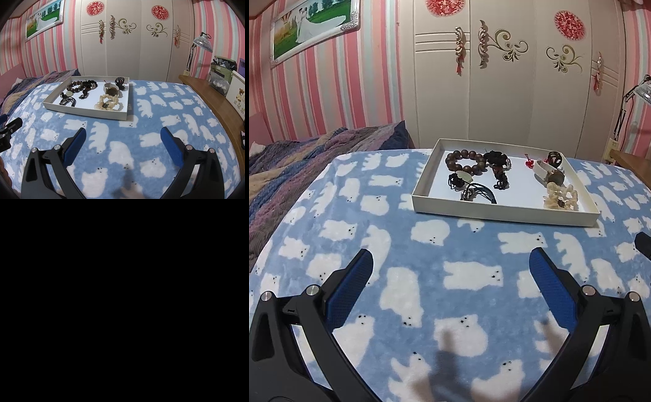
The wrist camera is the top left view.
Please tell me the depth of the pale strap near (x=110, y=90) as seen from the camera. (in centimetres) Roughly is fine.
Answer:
roughly 34 cm
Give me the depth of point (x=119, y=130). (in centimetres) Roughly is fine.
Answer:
roughly 25 cm
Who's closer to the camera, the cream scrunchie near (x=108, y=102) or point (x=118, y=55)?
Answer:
the cream scrunchie near (x=108, y=102)
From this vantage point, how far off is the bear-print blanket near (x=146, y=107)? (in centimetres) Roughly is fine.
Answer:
roughly 33 cm
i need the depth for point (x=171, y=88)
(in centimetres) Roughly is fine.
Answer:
roughly 44 cm
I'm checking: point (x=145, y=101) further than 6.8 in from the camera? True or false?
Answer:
true
